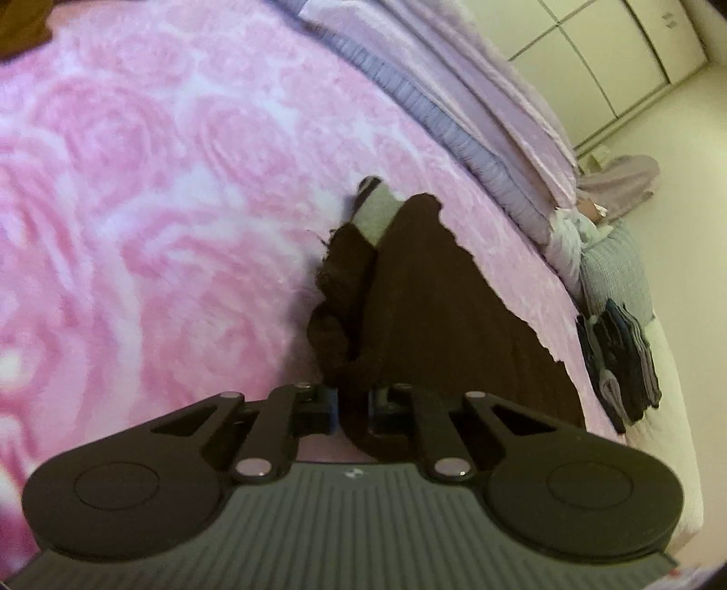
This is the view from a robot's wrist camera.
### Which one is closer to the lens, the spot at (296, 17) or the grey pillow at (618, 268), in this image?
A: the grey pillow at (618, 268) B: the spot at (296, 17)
B: the spot at (296, 17)

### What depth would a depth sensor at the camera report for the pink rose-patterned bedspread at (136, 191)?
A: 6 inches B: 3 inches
A: 6 inches

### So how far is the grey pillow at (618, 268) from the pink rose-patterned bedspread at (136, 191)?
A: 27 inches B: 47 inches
B: 47 inches

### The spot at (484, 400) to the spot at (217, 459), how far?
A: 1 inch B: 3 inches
B: 3 inches

